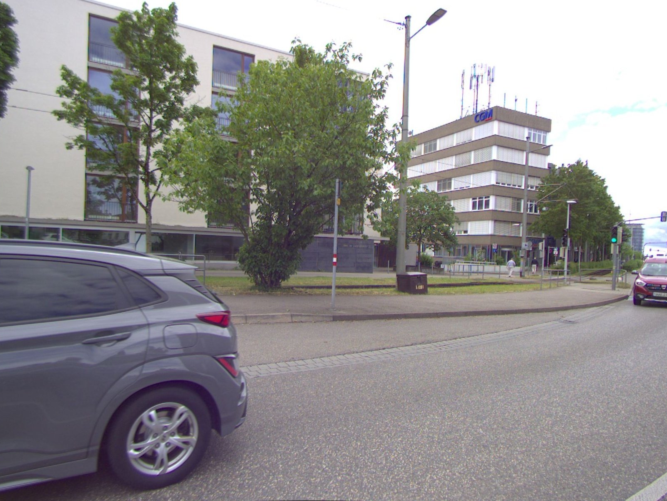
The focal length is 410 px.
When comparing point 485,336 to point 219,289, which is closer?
point 219,289

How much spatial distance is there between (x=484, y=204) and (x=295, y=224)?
174 ft

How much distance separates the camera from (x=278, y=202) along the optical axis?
11.7 meters

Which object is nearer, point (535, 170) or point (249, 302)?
point (249, 302)

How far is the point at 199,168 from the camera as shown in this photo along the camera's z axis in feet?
31.1

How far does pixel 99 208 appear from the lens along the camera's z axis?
78.4 feet

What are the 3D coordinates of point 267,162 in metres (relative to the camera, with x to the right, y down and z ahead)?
(-1.59, -2.00, 9.70)

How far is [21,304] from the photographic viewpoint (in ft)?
11.2

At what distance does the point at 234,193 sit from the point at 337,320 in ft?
12.8

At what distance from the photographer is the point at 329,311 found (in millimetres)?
9165

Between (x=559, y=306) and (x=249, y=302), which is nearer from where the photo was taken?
(x=249, y=302)

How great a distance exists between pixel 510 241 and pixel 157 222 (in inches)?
2049

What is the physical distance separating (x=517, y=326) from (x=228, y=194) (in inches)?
319

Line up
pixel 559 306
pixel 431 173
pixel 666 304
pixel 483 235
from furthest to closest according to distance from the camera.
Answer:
pixel 431 173, pixel 483 235, pixel 666 304, pixel 559 306

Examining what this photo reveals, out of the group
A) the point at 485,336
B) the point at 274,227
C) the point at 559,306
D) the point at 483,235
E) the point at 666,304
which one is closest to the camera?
the point at 485,336

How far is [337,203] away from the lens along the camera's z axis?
11.5 metres

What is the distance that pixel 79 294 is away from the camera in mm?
2674

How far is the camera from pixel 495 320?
10145 millimetres

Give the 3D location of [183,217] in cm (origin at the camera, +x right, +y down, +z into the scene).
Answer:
(-884, -186, 2369)

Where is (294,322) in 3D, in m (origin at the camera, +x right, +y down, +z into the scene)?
(-0.80, 1.38, 8.17)

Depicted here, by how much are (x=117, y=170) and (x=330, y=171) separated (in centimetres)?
1248

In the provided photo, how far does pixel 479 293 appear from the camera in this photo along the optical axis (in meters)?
14.5

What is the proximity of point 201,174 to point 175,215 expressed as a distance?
1498 cm
